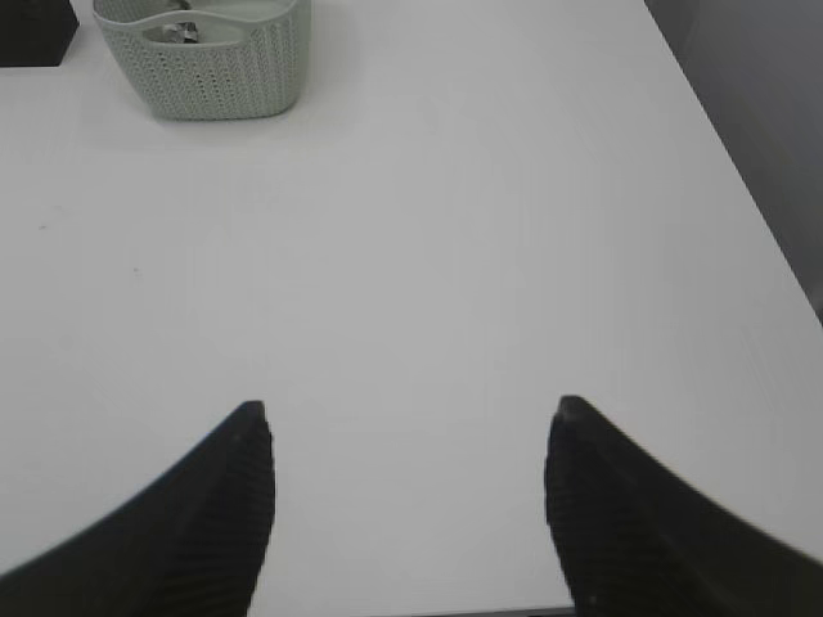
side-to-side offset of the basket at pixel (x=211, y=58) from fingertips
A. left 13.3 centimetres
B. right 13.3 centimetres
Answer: A
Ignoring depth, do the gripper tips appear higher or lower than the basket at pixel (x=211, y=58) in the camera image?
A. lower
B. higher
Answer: A
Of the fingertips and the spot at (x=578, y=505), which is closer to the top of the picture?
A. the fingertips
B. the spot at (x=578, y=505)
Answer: A
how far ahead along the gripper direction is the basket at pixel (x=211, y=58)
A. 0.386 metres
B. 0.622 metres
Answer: A
